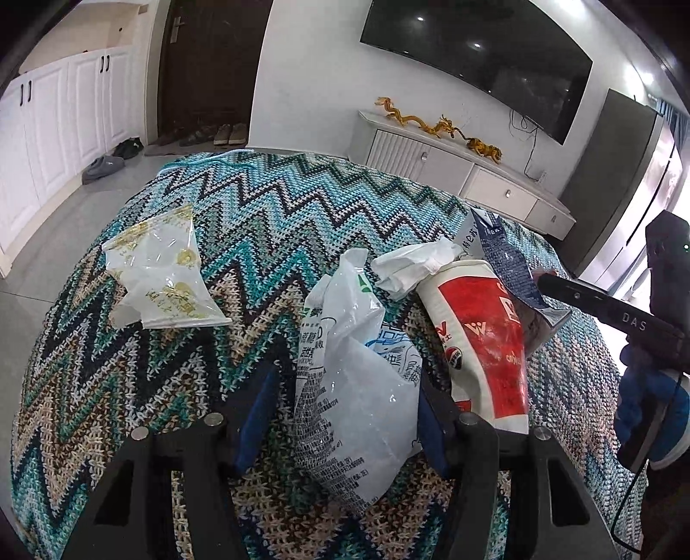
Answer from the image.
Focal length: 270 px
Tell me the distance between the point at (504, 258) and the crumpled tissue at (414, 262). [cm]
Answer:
8.7 cm.
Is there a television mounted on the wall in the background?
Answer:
Yes, a television is mounted on the wall.
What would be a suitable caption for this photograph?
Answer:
Discarded packaging lies on a zigzag-patterned cloth in a home interior.
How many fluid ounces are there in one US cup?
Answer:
There are eight US fluid ounces in one US cup.
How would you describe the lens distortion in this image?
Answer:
Pronounced wide-angle, fisheye-like curvature.
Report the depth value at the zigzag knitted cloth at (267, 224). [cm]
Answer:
20.0 cm.
